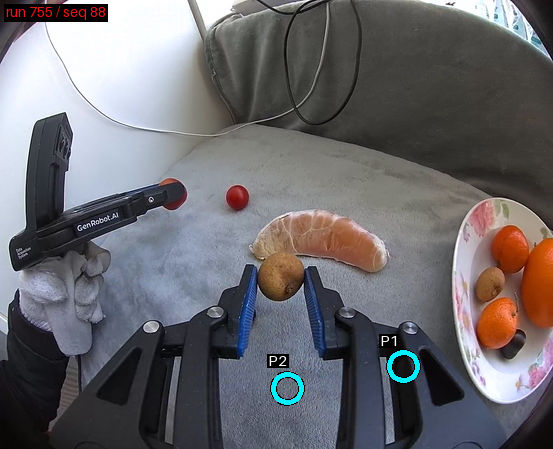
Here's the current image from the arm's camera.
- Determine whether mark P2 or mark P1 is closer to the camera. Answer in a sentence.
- Out of mark P2 and mark P1, closest to the camera is mark P1.
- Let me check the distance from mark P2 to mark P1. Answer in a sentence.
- The real-world distance between mark P2 and mark P1 is approximately 9.4 centimetres.
